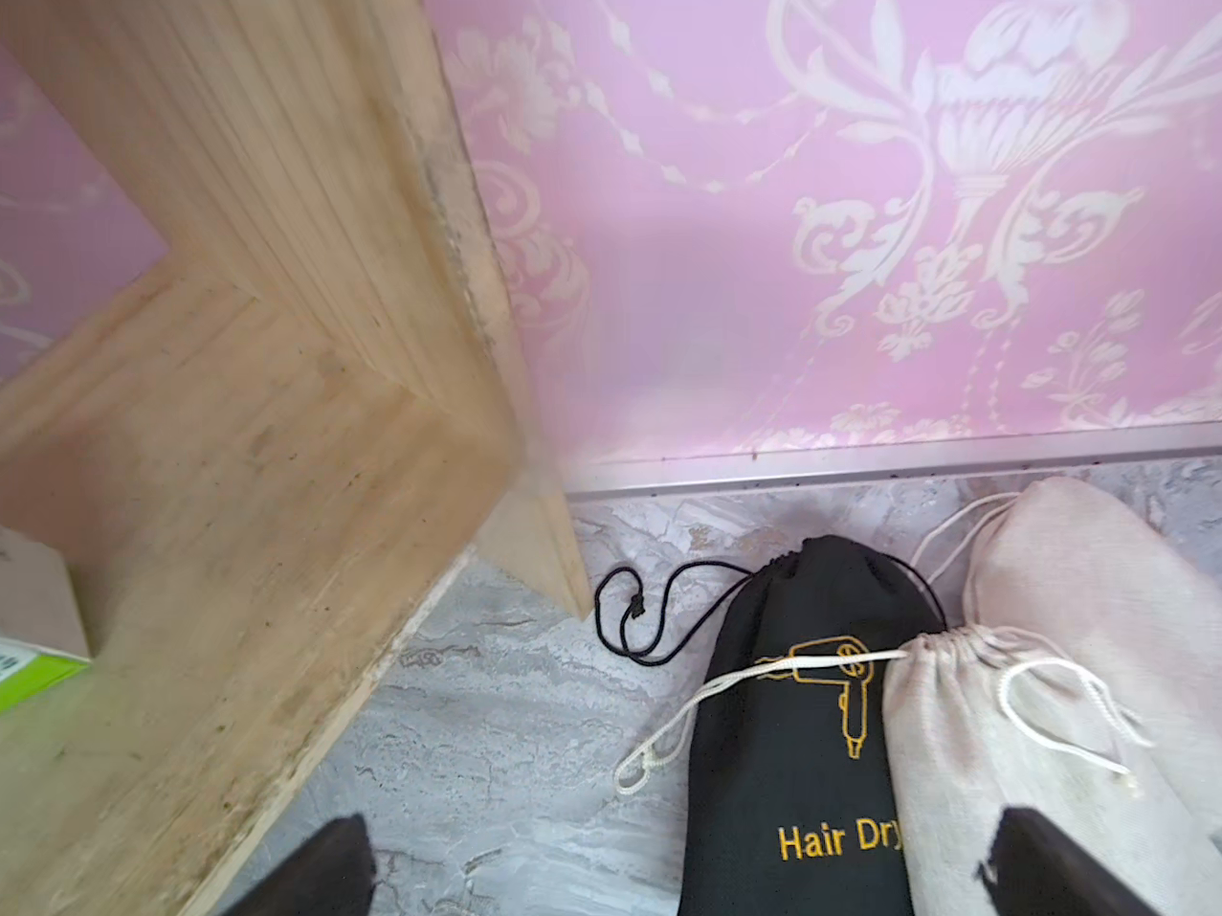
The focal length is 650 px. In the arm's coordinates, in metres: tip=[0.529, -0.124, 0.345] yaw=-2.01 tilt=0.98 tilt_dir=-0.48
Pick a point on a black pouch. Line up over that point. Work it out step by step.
Black pouch: pixel (797, 881)
Where the gripper would land: (651, 859)
Gap right in the picture ≈ 0.071 m
Gap up in the picture ≈ -0.010 m
Picture right, in the arm's axes = (cos(yaw), sin(yaw)) = (cos(-2.01), sin(-2.01)) = (-0.425, -0.905)
Picture up, in the arm's axes = (-sin(yaw), cos(yaw)) = (0.905, -0.425)
Move = gap right × picture right + gap up × picture up = 0.071 × (-0.425, -0.905) + (-0.010) × (0.905, -0.425) = (-0.039, -0.060) m
Goal = tip + move = (0.529, -0.124) + (-0.039, -0.060) = (0.490, -0.184) m
Distance to move = √((-0.039)² + (-0.060)²) = 0.072 m
Lined up to begin with (within 0.02 m)? 0.072 ≥ 0.02, so no
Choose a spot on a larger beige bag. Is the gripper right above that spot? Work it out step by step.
Larger beige bag: pixel (1071, 573)
Where the gripper would land: (651, 859)
Gap right in the picture ≈ 0.260 m
Gap up in the picture ≈ 0.145 m
Picture right, in the arm's axes = (cos(yaw), sin(yaw)) = (cos(-2.01), sin(-2.01)) = (-0.425, -0.905)
Picture up, in the arm's axes = (-sin(yaw), cos(yaw)) = (0.905, -0.425)
Move = gap right × picture right + gap up × picture up = 0.260 × (-0.425, -0.905) + 0.145 × (0.905, -0.425) = (0.021, -0.297) m
Goal = tip + move = (0.529, -0.124) + (0.021, -0.297) = (0.550, -0.421) m
Distance to move = √(0.021² + (-0.297)²) = 0.298 m
Lined up (within 0.02 m)? 0.298 ≥ 0.02, so no
